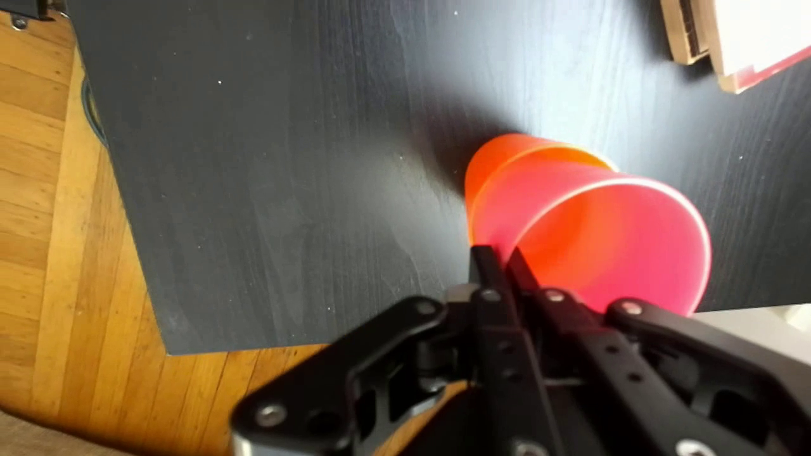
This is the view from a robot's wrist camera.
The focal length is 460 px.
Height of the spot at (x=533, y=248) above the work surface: 6.1cm
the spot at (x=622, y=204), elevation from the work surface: 9.2cm
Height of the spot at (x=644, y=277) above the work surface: 11.7cm
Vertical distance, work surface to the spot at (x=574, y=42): 0.0cm
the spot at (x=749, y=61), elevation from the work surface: 3.9cm
